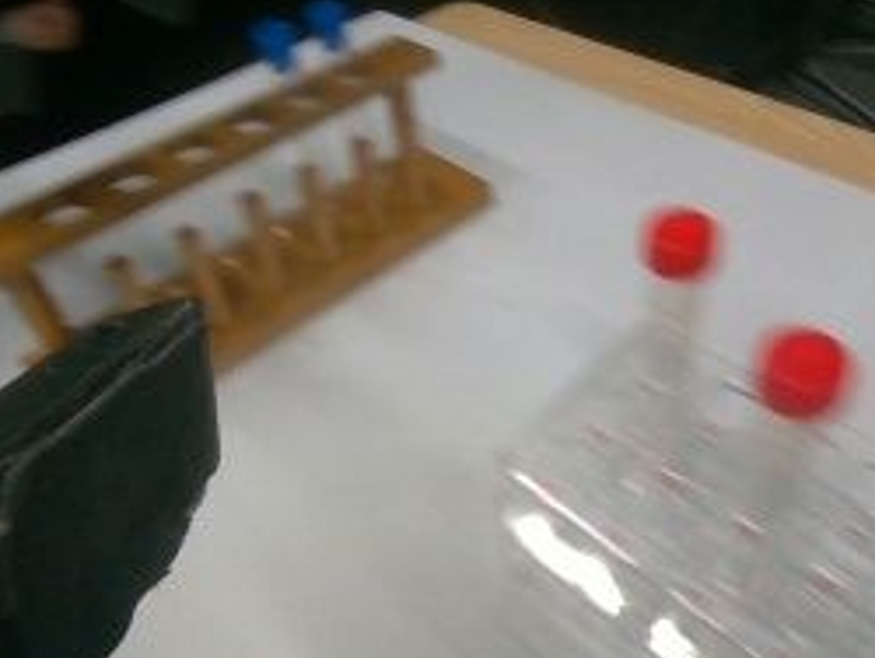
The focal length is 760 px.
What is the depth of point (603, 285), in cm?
38.4
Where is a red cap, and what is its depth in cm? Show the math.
Pixel: (677, 246)
Edges: (645, 245), (715, 245)
Size in pixels = 715 - 645 = 70 px
True size ≈ 1.9 cm
Distance from the camera = focal length * true size / size in pixels = 760 * 1.9 / 70 = 20.6 cm
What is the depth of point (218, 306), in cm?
34.1
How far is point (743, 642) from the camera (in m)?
0.18
